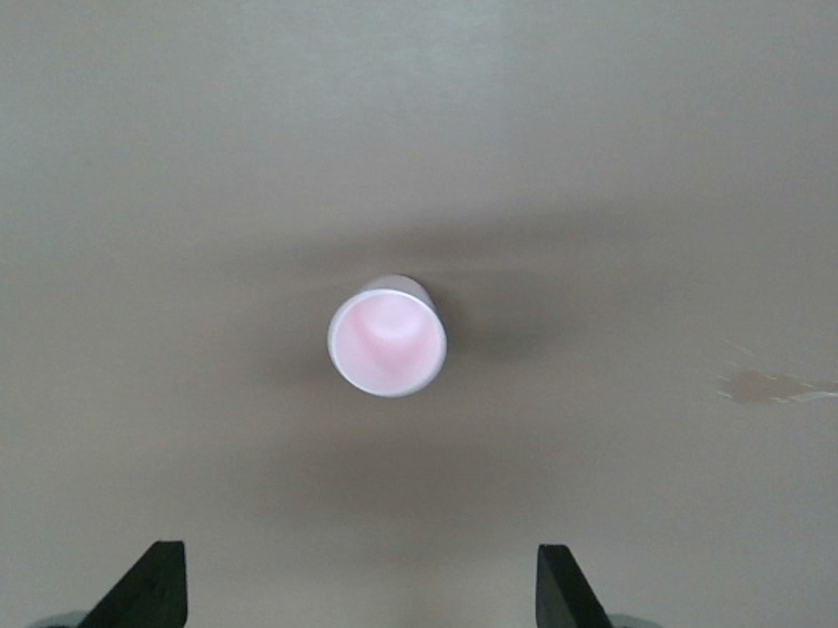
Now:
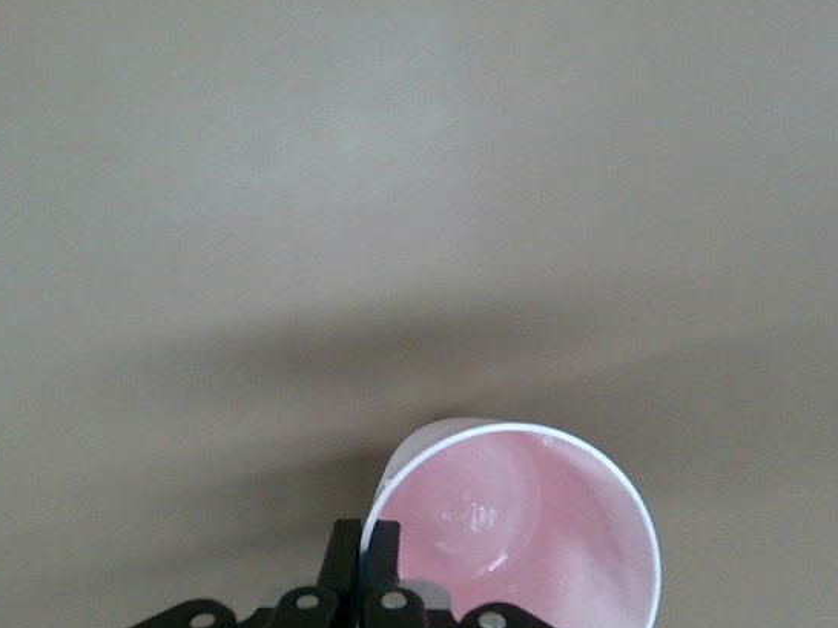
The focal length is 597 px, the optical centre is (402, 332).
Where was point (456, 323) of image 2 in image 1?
[496, 175]
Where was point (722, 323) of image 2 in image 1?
[657, 188]
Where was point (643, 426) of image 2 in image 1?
[602, 247]
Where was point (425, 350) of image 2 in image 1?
[476, 190]
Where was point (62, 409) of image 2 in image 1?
[269, 208]
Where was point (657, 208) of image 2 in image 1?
[625, 113]
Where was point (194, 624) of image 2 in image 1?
on the gripper
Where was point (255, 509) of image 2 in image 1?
[370, 275]
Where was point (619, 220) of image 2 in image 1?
[600, 119]
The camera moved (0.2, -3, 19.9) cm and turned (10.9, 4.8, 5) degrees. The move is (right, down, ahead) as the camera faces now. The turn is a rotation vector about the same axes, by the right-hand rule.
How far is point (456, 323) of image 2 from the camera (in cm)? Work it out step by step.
Same point in image 1: (496, 175)
Lens distortion: small
With the camera's turn undone = (496, 175) rotated by (-10.9, -4.8, -5) degrees = (434, 288)
Disparity in y = 288 − 323 = -35 px
Pixels from centre = 288 − 332 = -44 px
Depth = (focal length × move down − pixels from centre × move ahead) / disparity = (597 × (-3) − (-44) × 19.9) / (-35) = (-1791 − (-875.6)) / (-35) = -915.4 / (-35) = 26.2 cm
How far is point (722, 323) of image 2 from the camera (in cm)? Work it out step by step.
Same point in image 1: (657, 188)
Lens distortion: small
With the camera's turn undone = (657, 188) rotated by (-10.9, -4.8, -5) degrees = (585, 289)
Disparity in x = 585 − 722 = -137 px
Pixels from centre = 585 − 402 = 183 px
Depth = (focal length × move right − pixels from centre × move ahead) / disparity = (597 × 0.2 − 183 × 19.9) / (-137) = (119.4 − 3641.7) / (-137) = -3522.3 / (-137) = 25.7 cm
